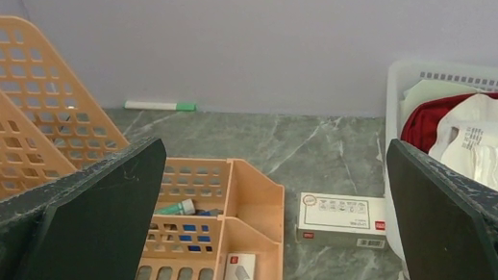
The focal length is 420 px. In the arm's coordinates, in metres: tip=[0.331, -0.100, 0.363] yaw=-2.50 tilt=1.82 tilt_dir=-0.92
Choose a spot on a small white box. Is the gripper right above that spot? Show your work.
Small white box: pixel (239, 269)
Going straight down, the gripper lands: below the picture
Error right in the picture ≈ -0.040 m
Error up in the picture ≈ 0.132 m
Picture right, in the arm's axes = (cos(yaw), sin(yaw)) = (cos(-2.50), sin(-2.50)) = (-0.801, -0.598)
Picture up, in the arm's axes = (-sin(yaw), cos(yaw)) = (0.598, -0.801)
Move = error right × picture right + error up × picture up = -0.040 × (-0.801, -0.598) + 0.132 × (0.598, -0.801) = (0.111, -0.082) m
Target = tip + move = (0.331, -0.100) + (0.111, -0.082) = (0.442, -0.182) m
Length of the move = √(0.111² + (-0.082)²) = 0.138 m
Lined up (within 0.02 m)? 0.138 ≥ 0.02, so no
